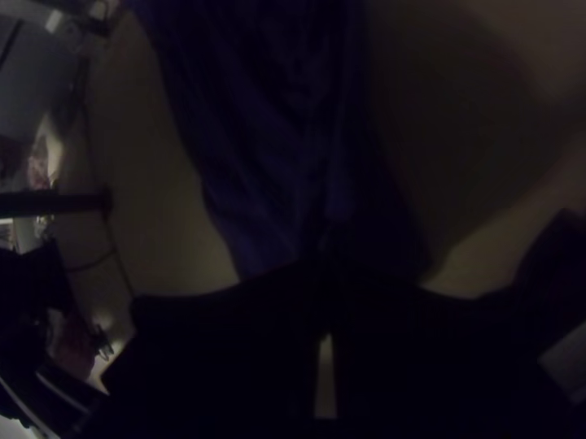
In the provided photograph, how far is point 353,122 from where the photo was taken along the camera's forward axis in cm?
17.1

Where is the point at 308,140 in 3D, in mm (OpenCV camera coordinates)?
(9, -50, 173)

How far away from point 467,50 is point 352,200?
0.534 ft

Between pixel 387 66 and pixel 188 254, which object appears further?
pixel 188 254

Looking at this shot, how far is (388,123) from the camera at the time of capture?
0.665 feet

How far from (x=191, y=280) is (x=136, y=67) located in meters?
0.324

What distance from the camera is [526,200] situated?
0.535ft

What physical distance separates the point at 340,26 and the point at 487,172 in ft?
0.542

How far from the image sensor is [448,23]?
16.6cm

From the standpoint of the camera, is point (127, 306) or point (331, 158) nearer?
point (331, 158)

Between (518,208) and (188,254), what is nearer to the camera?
(518,208)

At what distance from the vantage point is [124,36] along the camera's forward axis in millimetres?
355

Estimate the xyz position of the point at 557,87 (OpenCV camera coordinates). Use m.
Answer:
(0.217, -0.104, 0.132)

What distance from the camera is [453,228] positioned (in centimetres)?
19.3

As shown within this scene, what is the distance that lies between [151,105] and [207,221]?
18.4 cm

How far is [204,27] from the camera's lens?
24.7cm

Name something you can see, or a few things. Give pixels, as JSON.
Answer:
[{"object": "dark garment", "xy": [573, 253]}]

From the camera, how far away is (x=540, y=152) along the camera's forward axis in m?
0.152
